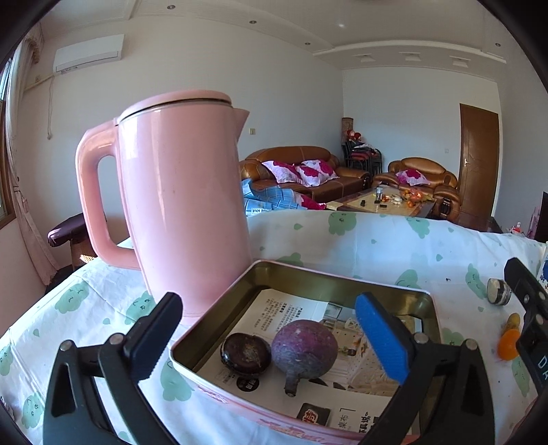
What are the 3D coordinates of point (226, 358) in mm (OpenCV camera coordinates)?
(-32, 96, 140)

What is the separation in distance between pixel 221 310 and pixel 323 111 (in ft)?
13.763

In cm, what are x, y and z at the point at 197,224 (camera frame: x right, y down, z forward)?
(-6.1, -0.8, 17.7)

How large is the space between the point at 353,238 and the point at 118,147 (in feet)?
1.037

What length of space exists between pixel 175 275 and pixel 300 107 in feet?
11.984

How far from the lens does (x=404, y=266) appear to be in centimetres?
25.9

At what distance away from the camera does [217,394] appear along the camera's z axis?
0.104m

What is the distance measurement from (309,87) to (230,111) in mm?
3922

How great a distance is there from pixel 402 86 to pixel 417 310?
4630mm

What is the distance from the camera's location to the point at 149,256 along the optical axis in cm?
18.3

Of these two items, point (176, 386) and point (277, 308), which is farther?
point (277, 308)

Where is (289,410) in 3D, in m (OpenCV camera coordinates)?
(0.017, 0.134, 0.117)

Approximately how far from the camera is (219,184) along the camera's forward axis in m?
0.180

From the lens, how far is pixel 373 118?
3449 mm

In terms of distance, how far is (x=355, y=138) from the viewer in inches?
142.40

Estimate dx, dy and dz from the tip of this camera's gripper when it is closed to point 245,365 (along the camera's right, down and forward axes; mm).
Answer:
(-17, 65, 6)

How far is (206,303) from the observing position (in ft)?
0.666

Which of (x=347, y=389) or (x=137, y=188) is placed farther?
(x=137, y=188)

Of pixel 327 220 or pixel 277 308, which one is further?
pixel 327 220

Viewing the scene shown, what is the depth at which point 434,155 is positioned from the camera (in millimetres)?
2782

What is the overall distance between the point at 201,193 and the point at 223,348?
12.9 centimetres

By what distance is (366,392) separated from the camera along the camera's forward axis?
12.1 cm

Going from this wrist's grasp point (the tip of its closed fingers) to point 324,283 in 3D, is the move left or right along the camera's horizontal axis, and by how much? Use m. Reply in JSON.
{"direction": "right", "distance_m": 0.060}

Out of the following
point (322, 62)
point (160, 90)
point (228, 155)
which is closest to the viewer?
point (228, 155)

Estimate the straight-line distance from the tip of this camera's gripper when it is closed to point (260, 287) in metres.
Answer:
0.122

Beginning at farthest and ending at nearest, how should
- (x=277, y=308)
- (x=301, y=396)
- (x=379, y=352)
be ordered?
(x=277, y=308), (x=301, y=396), (x=379, y=352)

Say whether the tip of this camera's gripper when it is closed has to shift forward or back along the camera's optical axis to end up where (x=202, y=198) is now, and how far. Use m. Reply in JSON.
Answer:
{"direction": "forward", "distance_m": 0.041}
